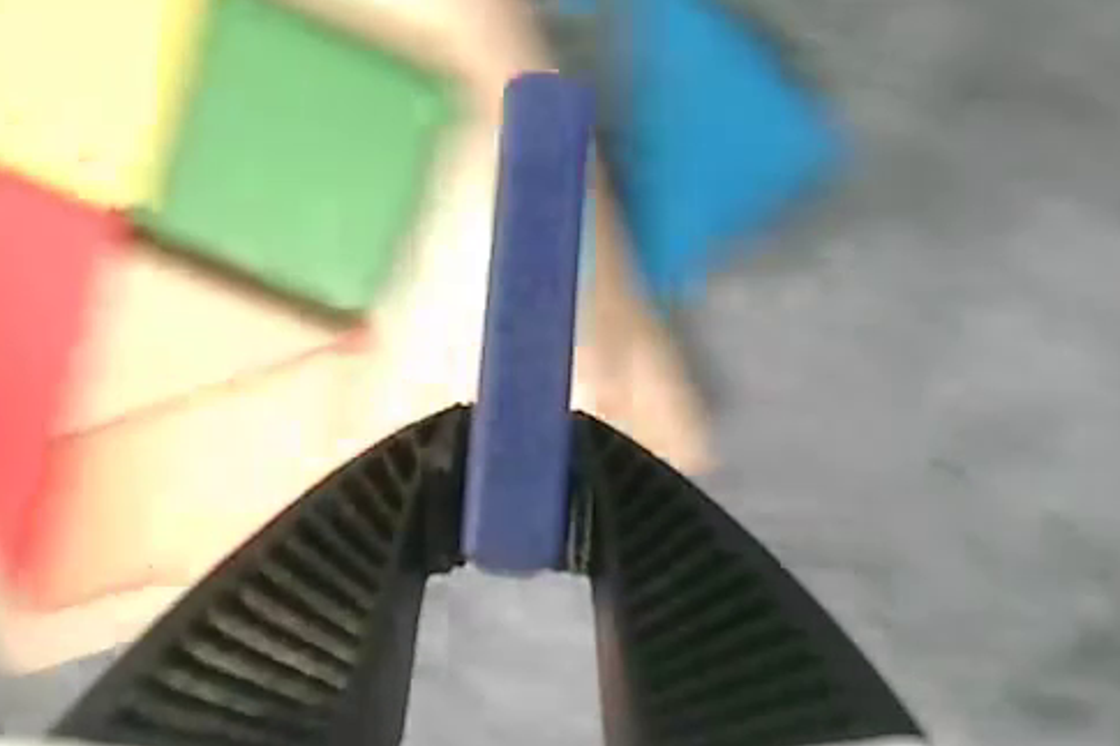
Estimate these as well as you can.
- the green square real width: 1.4 in
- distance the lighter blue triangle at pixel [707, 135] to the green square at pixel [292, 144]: 2.2 in
